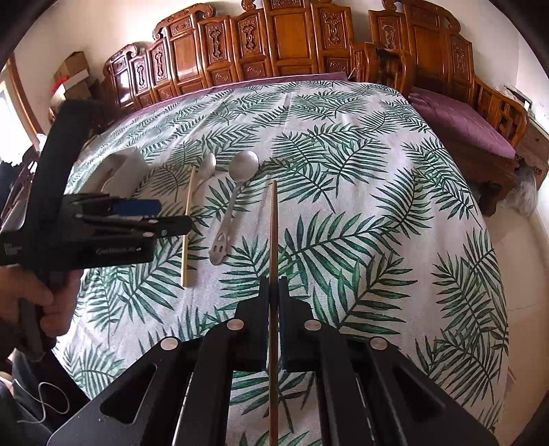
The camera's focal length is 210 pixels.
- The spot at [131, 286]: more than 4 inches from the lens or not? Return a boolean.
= True
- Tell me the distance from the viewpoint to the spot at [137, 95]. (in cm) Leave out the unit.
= 118.9
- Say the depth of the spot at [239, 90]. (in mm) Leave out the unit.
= 543
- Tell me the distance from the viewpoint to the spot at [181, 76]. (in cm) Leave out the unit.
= 106.4
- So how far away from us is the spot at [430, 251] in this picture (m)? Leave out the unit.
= 0.170
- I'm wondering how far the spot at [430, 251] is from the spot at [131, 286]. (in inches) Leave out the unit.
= 12.8
